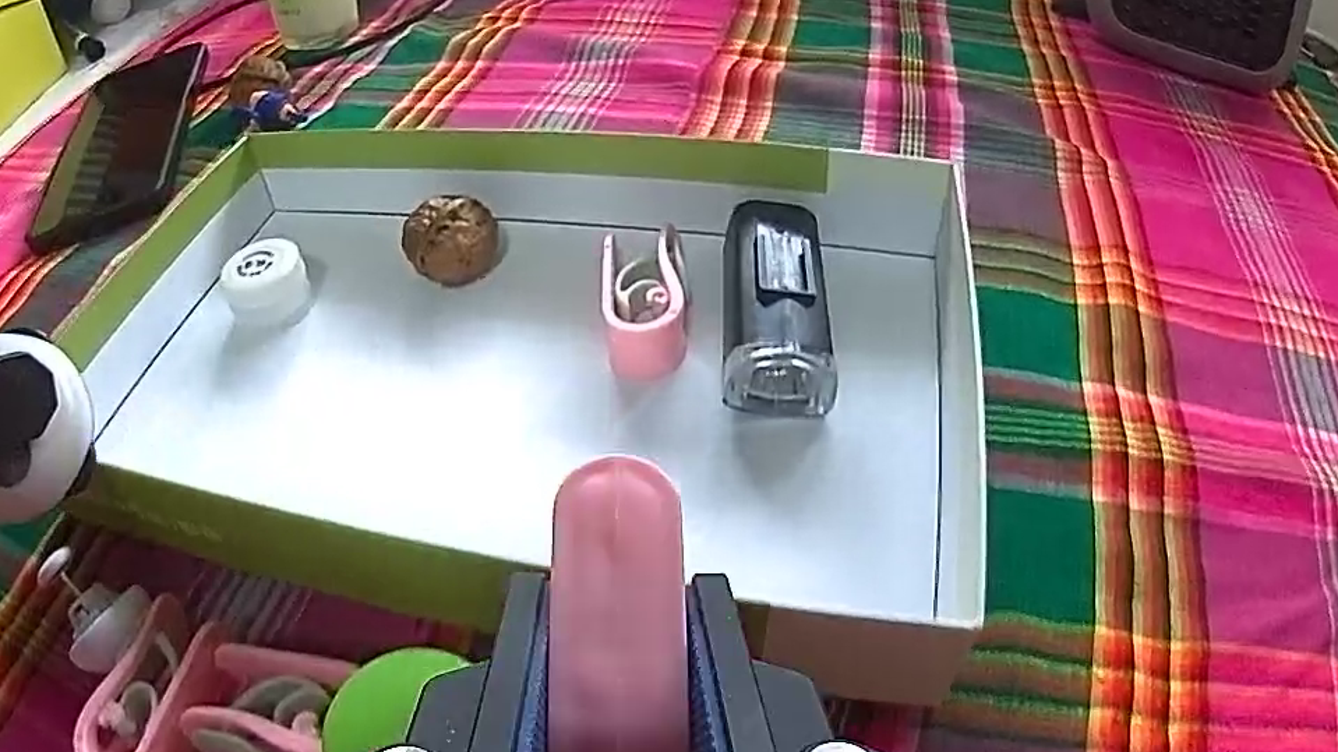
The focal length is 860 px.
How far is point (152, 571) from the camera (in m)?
0.200
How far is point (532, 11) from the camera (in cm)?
40.9
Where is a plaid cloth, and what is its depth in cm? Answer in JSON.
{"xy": [1299, 611], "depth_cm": 15.2}
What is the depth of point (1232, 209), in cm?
25.9
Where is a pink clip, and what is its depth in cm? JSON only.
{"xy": [641, 297], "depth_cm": 23.0}
